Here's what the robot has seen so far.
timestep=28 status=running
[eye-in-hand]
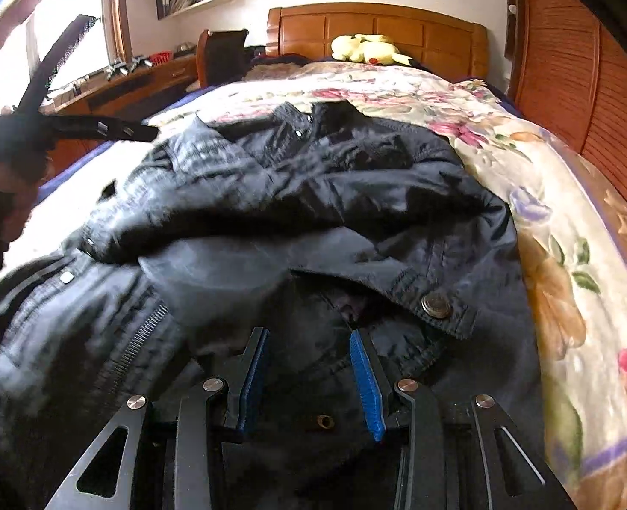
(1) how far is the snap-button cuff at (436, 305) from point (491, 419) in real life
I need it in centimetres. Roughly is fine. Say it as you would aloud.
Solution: seven centimetres
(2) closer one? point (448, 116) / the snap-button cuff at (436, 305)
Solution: the snap-button cuff at (436, 305)
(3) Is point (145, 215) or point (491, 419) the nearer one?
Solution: point (491, 419)
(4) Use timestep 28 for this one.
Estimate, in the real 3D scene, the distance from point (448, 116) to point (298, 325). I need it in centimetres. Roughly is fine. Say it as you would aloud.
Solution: sixty-three centimetres
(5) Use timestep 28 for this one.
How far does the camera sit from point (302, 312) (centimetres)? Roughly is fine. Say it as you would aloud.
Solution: fourteen centimetres
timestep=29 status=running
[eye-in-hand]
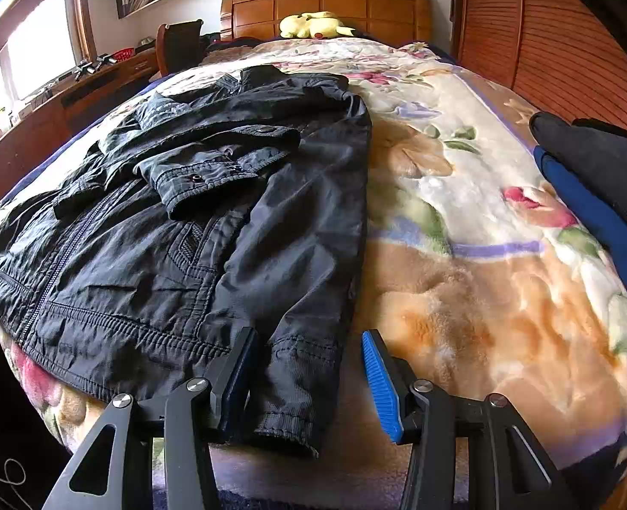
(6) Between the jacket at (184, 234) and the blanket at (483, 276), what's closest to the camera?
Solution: the blanket
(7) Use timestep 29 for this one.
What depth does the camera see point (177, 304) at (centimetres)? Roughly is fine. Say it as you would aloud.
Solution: thirteen centimetres
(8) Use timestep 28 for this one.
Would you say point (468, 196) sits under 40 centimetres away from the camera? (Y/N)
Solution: Y
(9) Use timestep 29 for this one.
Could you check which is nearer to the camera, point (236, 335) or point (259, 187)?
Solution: point (236, 335)
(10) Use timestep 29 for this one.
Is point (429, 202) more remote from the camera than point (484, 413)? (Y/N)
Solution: Y
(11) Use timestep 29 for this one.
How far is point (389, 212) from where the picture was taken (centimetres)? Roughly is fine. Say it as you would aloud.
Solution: eighteen centimetres
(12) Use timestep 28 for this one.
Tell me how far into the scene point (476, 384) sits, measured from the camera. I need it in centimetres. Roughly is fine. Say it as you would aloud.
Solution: twelve centimetres
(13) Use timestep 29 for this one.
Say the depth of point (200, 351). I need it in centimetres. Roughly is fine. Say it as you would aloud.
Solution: eleven centimetres
